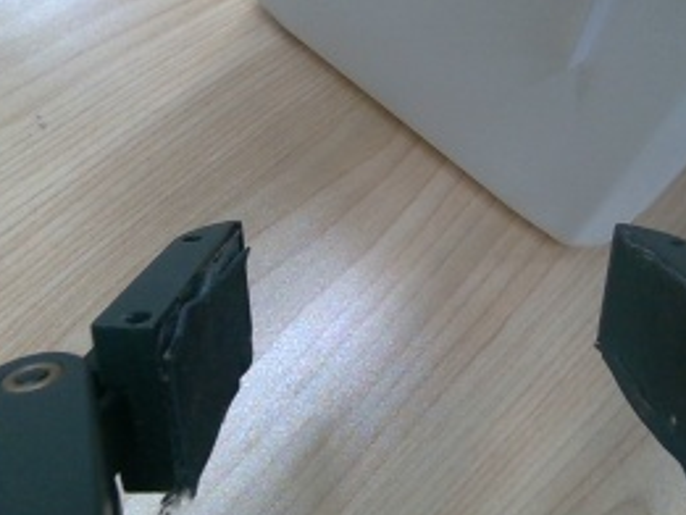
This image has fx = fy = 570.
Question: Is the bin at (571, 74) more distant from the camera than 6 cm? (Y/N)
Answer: Y

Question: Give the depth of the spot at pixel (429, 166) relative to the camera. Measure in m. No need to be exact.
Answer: Somewhere near 0.19 m.

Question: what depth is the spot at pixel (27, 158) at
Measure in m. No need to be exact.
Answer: 0.19 m from the camera.

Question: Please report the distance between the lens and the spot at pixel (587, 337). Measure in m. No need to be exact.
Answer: Maybe 0.16 m.

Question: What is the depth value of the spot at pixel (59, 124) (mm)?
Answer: Roughly 195 mm from the viewpoint.

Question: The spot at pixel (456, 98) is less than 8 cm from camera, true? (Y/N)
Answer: N

